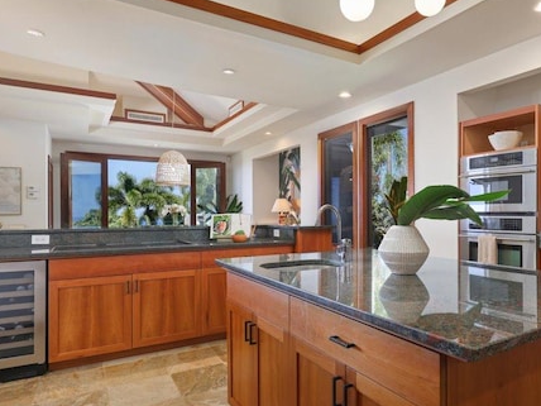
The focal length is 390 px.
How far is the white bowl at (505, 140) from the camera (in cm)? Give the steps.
Edges: (487, 139), (522, 135)
Real size ~ 29.9 cm
Size in the image = sqrt((522 - 487)**2 + (139 - 135)**2) = 35 px
Distance = focal length * real size / size in the image = 390 * 29.9 / 35 = 333.2 cm
